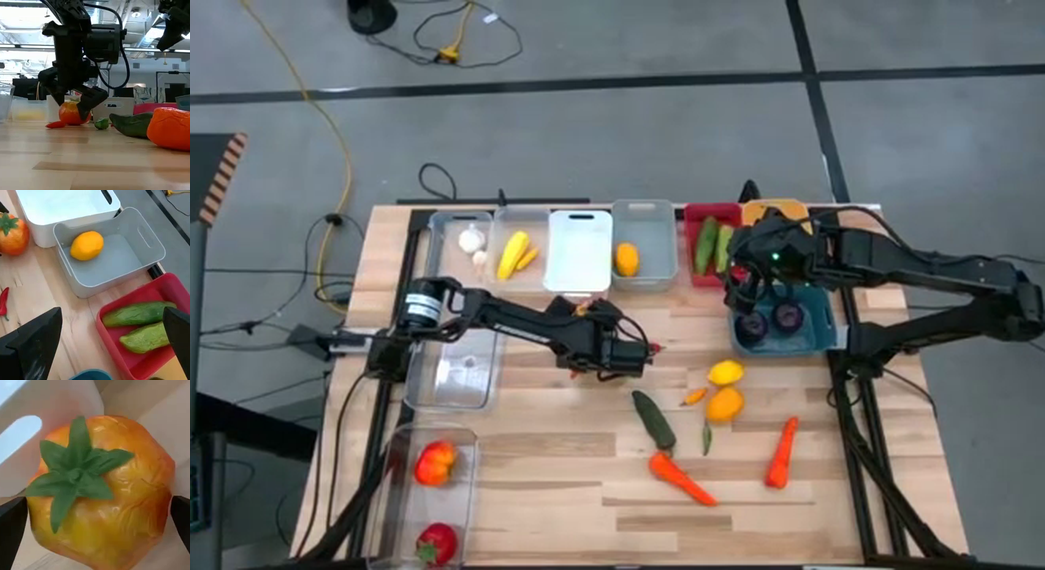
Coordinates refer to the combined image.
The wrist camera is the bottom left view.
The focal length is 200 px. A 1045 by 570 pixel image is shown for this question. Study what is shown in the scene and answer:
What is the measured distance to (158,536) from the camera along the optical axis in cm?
9.2

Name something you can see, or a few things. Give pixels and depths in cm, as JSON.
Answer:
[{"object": "orange-red tomato", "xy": [97, 494], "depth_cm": 7.8}]

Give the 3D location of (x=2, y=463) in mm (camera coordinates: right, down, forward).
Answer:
(-56, -7, 116)

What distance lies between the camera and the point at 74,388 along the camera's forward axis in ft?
0.327

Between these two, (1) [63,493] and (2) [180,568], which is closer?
(1) [63,493]

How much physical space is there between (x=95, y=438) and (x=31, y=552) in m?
0.116

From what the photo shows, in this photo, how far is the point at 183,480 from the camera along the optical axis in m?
0.128

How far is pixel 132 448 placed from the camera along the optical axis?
8.5 centimetres

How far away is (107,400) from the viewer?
15.6cm

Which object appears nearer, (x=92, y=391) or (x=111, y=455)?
(x=111, y=455)

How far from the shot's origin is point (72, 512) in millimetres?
82

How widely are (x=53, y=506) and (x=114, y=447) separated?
3.6 centimetres

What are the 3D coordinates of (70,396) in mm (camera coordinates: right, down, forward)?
(-13, -41, 101)

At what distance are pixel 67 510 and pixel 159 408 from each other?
103 millimetres

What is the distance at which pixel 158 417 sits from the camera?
14.0cm

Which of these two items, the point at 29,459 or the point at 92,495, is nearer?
the point at 92,495

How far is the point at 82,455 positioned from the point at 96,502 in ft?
0.069

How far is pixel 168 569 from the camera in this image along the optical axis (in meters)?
0.122
